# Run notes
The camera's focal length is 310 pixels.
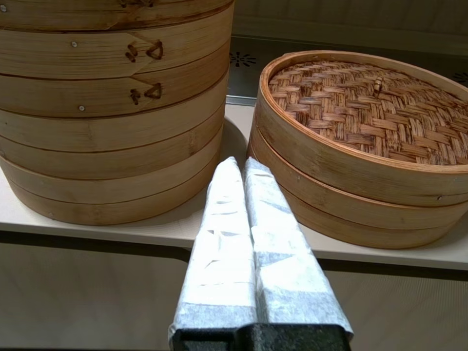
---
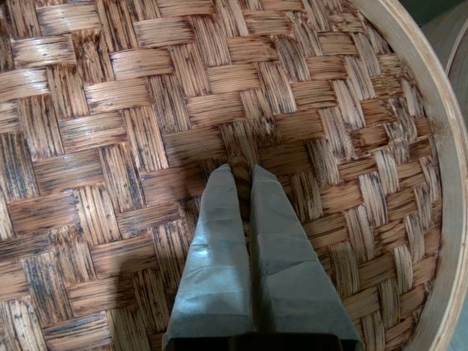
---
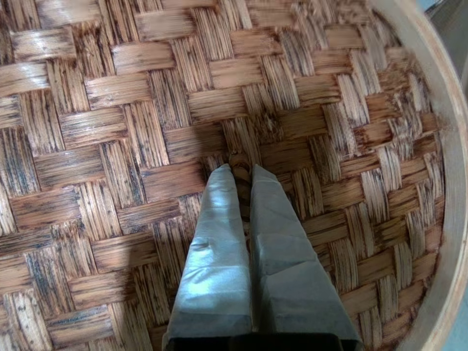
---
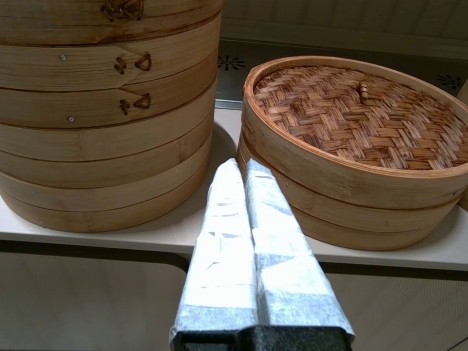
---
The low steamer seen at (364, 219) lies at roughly 0.305 m from the camera.
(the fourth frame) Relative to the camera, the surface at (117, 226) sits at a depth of 0.297 m.
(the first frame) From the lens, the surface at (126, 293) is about 0.368 m away.
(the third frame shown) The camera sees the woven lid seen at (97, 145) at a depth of 0.143 m.
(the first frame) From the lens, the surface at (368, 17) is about 0.738 m away.
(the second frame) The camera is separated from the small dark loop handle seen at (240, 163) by 0.156 m.
